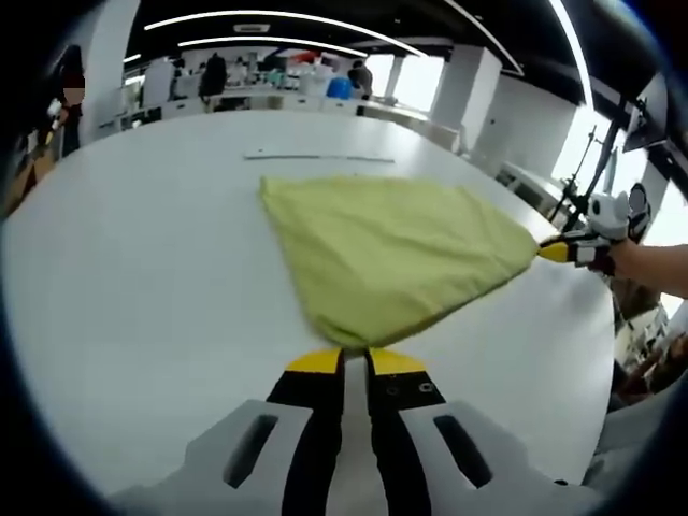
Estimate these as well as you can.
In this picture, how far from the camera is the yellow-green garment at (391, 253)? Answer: 18.9 centimeters
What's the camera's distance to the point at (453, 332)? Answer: 14.3 centimeters
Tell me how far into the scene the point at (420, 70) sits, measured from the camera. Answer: 394.6 centimeters
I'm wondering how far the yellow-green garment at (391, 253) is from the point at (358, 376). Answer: 10.6 centimeters
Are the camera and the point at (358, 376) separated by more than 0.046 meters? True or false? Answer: true
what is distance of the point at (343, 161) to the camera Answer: 36.2 centimeters
